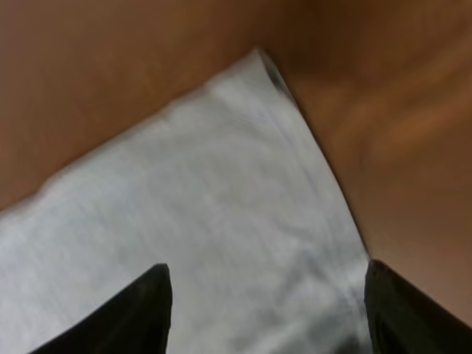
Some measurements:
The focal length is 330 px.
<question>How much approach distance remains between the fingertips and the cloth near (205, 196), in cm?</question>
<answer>11.7 centimeters</answer>
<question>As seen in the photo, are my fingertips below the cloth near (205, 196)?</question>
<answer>yes</answer>
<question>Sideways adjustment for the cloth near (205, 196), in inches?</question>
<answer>1.6 inches left</answer>
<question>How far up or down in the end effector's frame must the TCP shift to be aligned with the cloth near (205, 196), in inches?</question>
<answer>1.4 inches down</answer>
